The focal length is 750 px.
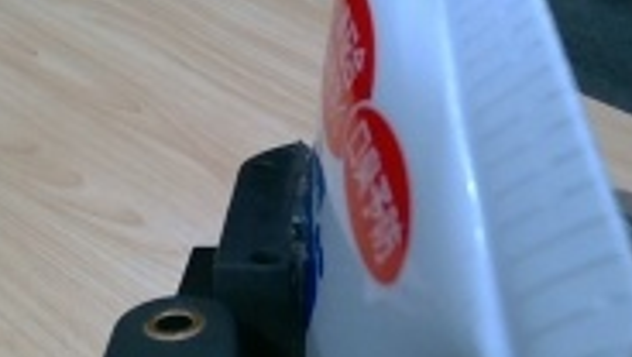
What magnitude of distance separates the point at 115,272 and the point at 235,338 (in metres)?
0.32

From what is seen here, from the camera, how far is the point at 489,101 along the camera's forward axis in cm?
6.1

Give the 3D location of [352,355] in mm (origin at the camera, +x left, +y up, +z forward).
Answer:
(-4, -18, 75)

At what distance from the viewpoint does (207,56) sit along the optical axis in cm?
49.7

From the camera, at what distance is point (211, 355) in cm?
7.1

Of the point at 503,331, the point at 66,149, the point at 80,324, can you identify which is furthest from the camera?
the point at 66,149

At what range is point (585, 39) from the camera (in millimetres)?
1542

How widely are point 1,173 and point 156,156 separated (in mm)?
89

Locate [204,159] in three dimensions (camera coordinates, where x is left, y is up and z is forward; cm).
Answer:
(6.4, 1.1, 43.4)

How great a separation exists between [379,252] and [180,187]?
35.9 cm

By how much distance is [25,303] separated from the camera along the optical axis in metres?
0.37

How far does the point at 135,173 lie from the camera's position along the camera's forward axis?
42.8 cm

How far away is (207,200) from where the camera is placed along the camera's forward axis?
1.349ft

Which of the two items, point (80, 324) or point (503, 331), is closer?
point (503, 331)

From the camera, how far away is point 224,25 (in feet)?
1.71

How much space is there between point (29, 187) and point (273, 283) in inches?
14.83

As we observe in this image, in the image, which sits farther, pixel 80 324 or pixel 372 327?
pixel 80 324

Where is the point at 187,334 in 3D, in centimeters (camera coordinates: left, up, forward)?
(1.3, -1.6, 7.5)

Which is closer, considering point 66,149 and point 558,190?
point 558,190

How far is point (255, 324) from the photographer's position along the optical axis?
0.08m

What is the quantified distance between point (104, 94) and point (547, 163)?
1.466 feet

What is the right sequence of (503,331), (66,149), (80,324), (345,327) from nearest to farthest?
(503,331) < (345,327) < (80,324) < (66,149)

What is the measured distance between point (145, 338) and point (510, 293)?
3.6 cm
